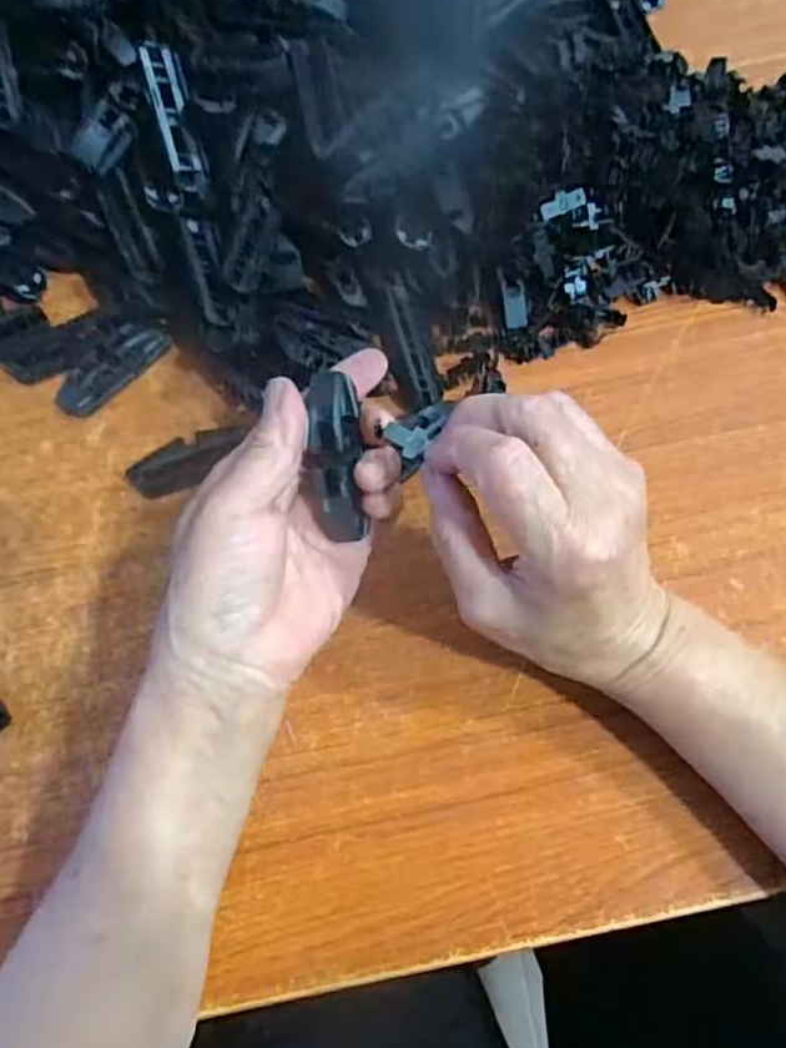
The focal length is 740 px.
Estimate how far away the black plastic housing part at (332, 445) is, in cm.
31.4
